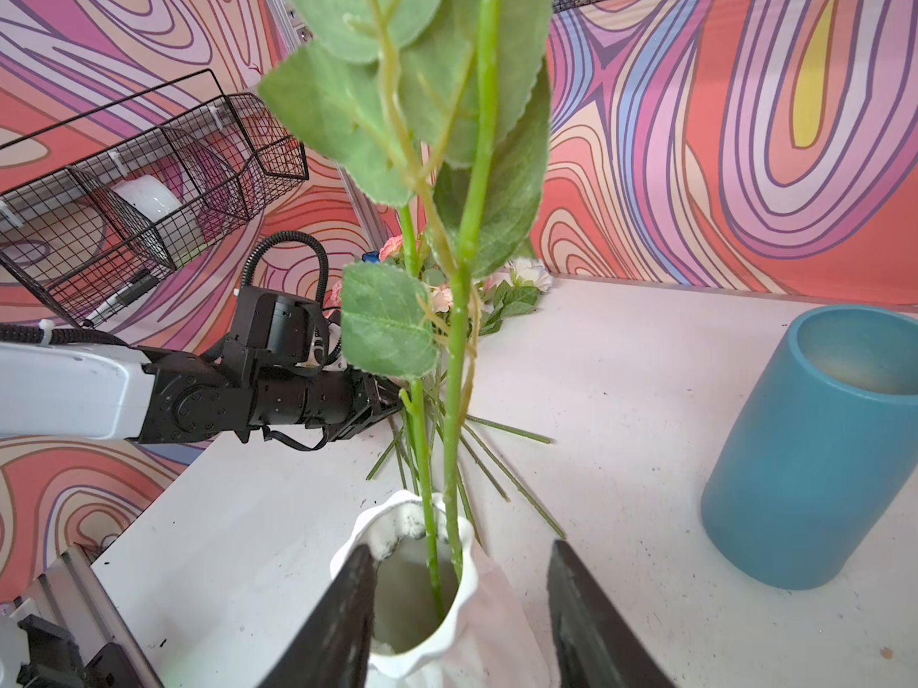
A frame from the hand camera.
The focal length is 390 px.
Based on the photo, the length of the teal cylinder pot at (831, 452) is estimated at 22.0 cm.
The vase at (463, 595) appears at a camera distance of 15.9 cm.
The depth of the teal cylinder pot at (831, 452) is 21.8 cm.
